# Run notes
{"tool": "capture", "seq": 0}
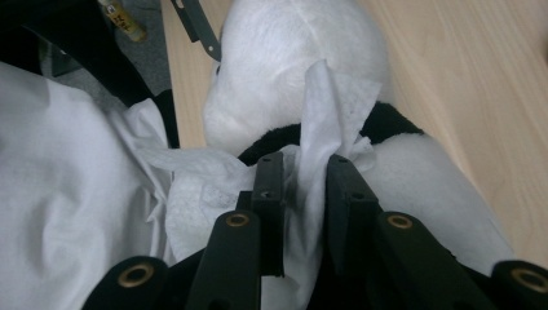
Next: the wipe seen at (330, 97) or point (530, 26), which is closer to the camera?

The wipe seen at (330, 97).

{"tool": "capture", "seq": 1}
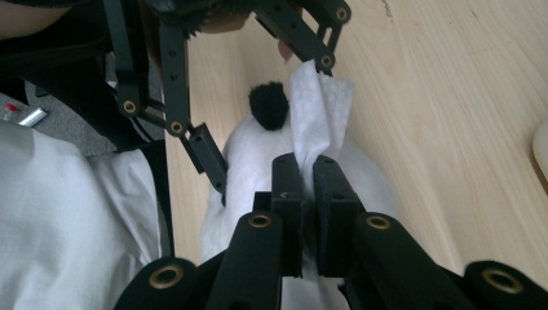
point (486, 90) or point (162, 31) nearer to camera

Point (162, 31).

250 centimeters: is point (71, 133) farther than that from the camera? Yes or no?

No.

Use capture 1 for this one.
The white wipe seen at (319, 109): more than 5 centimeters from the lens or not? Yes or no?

Yes.

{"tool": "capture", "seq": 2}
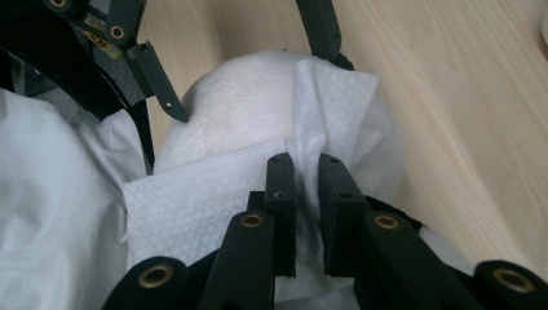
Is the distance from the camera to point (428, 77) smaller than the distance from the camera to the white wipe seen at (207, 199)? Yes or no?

No.

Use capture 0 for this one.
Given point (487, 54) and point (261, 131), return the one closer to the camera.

Point (261, 131).

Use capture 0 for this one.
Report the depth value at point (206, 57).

Approx. 28.8 centimeters.

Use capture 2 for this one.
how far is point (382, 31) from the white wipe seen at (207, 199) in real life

Approx. 22.9 centimeters.

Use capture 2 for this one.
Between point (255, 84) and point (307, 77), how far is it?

Approx. 3.5 centimeters.

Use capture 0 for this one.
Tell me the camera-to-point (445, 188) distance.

Approx. 9.6 centimeters.

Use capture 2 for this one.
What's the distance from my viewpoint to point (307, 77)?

Approx. 10.7 centimeters.

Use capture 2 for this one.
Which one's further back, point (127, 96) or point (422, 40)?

Point (127, 96).

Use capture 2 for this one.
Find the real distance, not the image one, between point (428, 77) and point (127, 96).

Approx. 111.1 centimeters.

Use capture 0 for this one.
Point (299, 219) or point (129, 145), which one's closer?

Point (299, 219).

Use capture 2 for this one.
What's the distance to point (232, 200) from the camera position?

Approx. 8.9 centimeters.

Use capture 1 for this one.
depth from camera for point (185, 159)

Approx. 27.8 centimeters.

